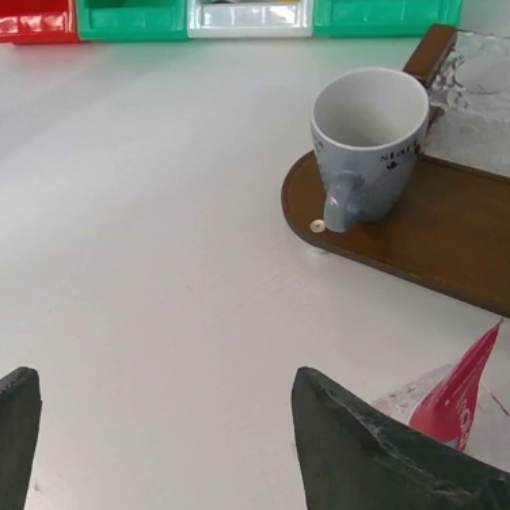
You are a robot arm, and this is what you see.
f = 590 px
Operator: Ignore everything else; how wide is the grey ceramic mug, in centimetres? Just the number.
Robot: 6.1
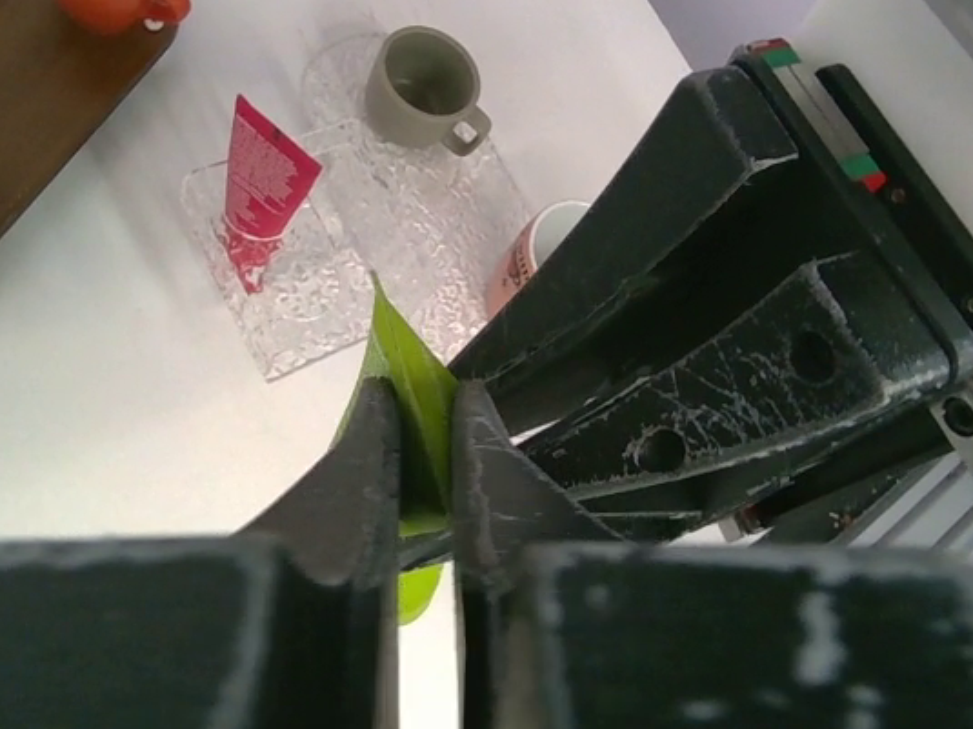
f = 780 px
Operator: Ignore everything else; how wide is the grey mug located at (422,82), in centimetres? Just the number.
Robot: 6.9
